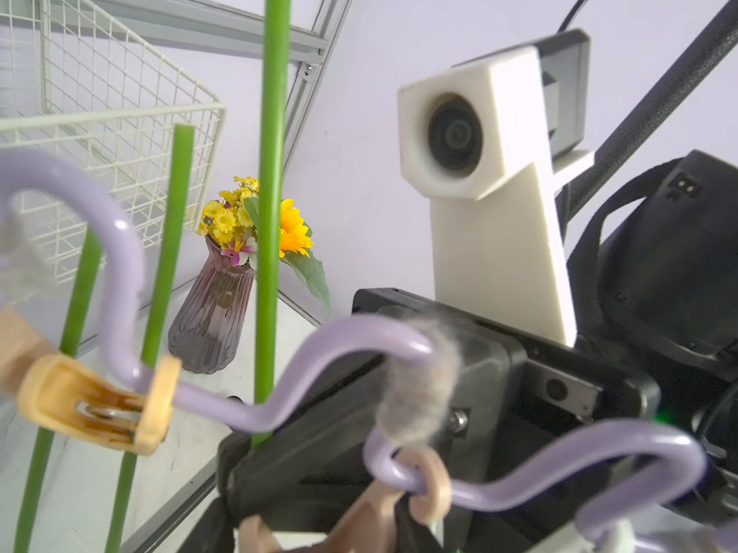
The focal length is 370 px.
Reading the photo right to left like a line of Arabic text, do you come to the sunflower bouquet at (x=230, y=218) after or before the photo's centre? After
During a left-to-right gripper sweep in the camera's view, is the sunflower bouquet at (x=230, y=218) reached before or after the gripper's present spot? Before
